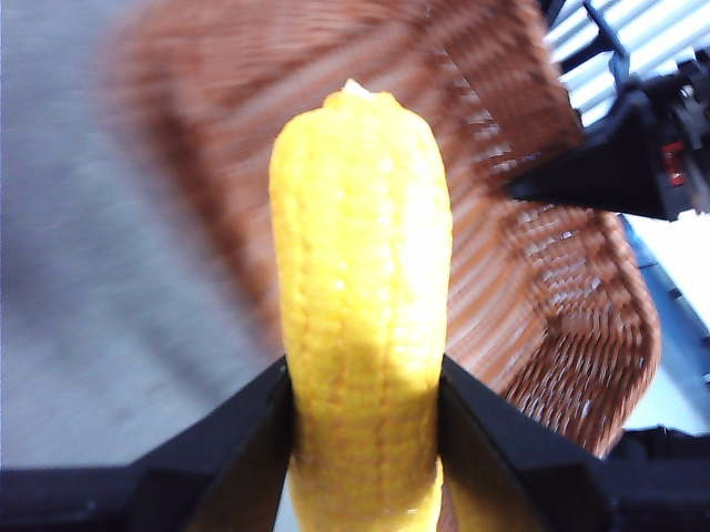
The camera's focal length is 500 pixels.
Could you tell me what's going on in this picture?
A bright yellow corn cob is held up close to the camera between two dark gripper fingers. Behind it is a blurry brown basket on a grey surface. Some black equipment shows at the right, against a bright background.

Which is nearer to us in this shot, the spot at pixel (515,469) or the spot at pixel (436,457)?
the spot at pixel (515,469)

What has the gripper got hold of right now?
A yellow corn cob

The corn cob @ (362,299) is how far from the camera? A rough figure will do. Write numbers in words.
ninety-nine millimetres

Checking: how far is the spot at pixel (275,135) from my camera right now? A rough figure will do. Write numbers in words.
two hundred fifty-five millimetres

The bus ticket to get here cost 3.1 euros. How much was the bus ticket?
The bus ticket cost 3.1 euros.

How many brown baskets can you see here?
One

